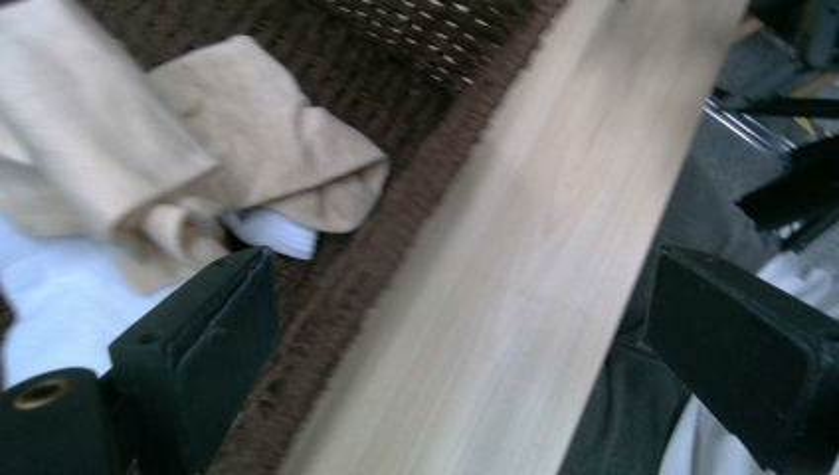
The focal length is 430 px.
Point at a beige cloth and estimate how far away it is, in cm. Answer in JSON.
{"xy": [137, 153], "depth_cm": 15.4}
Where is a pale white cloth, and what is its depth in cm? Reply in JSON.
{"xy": [707, 452], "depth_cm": 31.7}
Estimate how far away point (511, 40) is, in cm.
17.3
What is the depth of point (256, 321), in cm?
8.3
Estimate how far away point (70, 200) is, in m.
0.144
